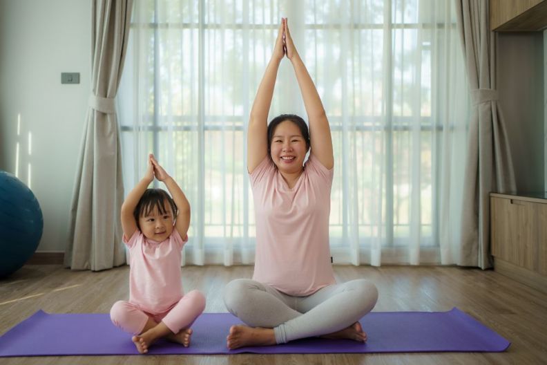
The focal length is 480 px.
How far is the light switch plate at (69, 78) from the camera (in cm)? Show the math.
Endpoints: (60, 78), (80, 78)
Physical span ≈ 15.2 cm
Apparent span = 80 − 60 = 20 px
Distance from the camera = focal length × physical span ÷ apparent span = 480 × 15.2 ÷ 20 = 364.8 cm
